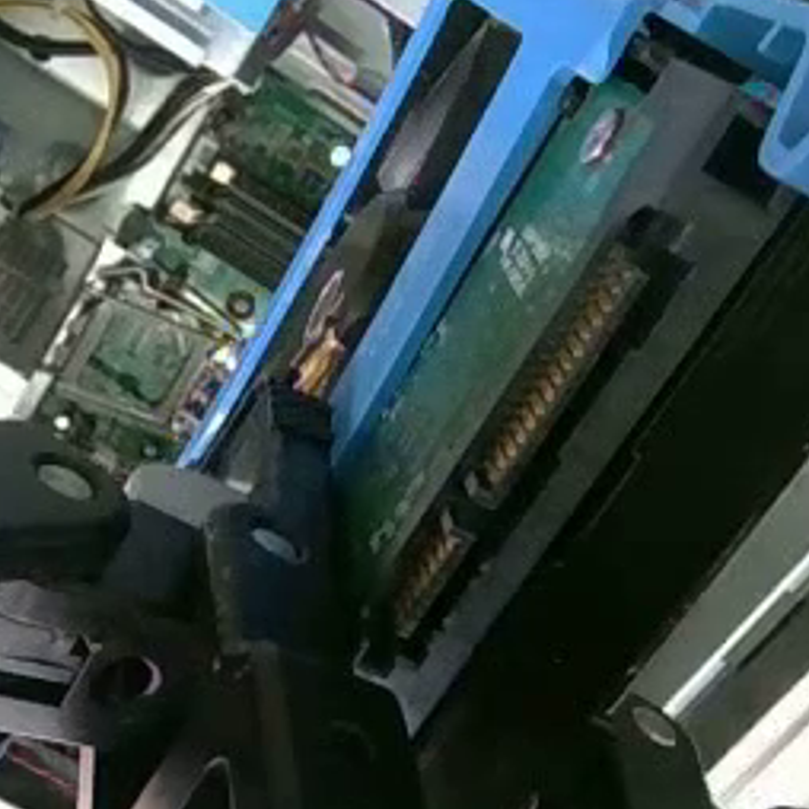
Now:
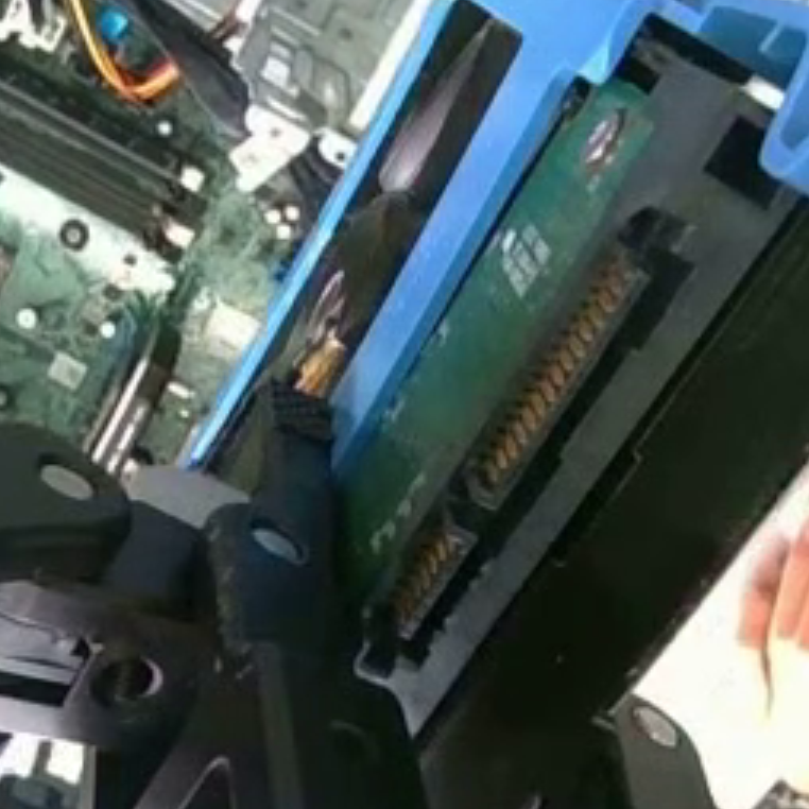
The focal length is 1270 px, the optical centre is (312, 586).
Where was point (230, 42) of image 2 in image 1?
hidden
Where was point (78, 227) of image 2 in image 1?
hidden
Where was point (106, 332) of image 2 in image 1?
hidden
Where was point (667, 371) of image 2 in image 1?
moved
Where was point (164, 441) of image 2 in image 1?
hidden
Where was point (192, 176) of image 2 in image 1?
hidden
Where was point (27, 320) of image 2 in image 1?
hidden
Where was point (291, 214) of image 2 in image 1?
hidden
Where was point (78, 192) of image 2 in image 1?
hidden
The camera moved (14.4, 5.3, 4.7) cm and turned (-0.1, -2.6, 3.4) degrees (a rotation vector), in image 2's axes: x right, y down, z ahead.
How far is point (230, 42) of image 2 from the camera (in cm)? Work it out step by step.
Same point in image 1: hidden, so can't triangulate
Depth by eye ≈ 39.9 cm
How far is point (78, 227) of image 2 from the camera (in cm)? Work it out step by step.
Same point in image 1: hidden, so can't triangulate
Depth by eye ≈ 47.6 cm
